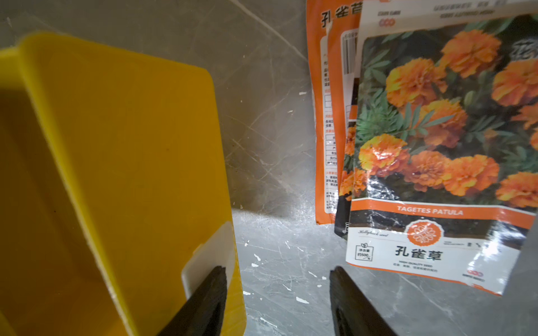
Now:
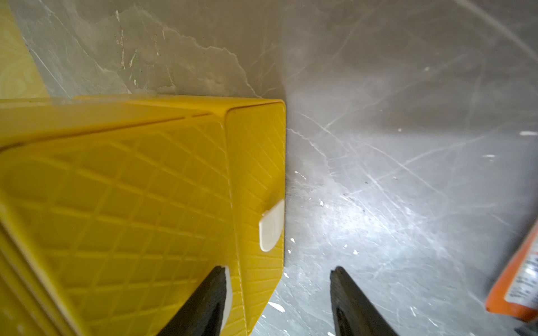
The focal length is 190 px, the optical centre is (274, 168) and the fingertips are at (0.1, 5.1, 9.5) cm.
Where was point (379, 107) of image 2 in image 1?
[226, 86]
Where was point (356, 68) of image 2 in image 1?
[205, 59]
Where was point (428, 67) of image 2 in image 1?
[244, 55]
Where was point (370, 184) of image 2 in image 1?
[235, 146]
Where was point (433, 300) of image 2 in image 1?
[295, 230]
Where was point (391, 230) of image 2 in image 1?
[257, 180]
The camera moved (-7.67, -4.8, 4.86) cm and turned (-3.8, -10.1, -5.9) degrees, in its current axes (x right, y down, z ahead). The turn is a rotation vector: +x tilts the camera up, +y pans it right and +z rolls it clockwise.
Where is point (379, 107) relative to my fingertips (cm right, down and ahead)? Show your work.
Match in image 1: (226, 86)
Lens distortion: small
Without the rotation = (226, 86) rotated by (3.8, 10.1, 5.9) degrees = (269, 70)
Disparity in x = 269 − 379 = -110 px
Pixels from centre = 269 − 274 = -5 px
Depth = (focal length × move right − pixels from centre × move ahead) / disparity = (190 × (-7.67) − (-5) × 4.86) / (-110) = (-1457.3 − (-24.3)) / (-110) = -1433 / (-110) = 13.0 cm
Right of the camera ≈ 7.2 cm
Down from the camera ≈ -3.9 cm
From the fingertips = (right, down, depth) − fingertips = (7.2, -3.9, 13.0) − (0.1, 5.1, 9.5) = (7.1, -9.0, 3.5) cm
Is that point where the fingertips would close? no
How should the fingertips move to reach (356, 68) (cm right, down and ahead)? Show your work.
Match in image 1: (205, 59)
Lens distortion: small
Without the rotation = (205, 59) rotated by (3.8, 10.1, 5.9) degrees = (251, 42)
Disparity in x = 251 − 356 = -105 px
Pixels from centre = 251 − 274 = -23 px
Depth = (focal length × move right − pixels from centre × move ahead) / disparity = (190 × (-7.67) − (-23) × 4.86) / (-105) = (-1457.3 − (-111.78)) / (-105) = -1345.52 / (-105) = 12.8 cm
Right of the camera ≈ 5.6 cm
Down from the camera ≈ -6.4 cm
From the fingertips = (right, down, depth) − fingertips = (5.6, -6.4, 12.8) − (0.1, 5.1, 9.5) = (5.5, -11.5, 3.3) cm
Is that point where the fingertips would close? no
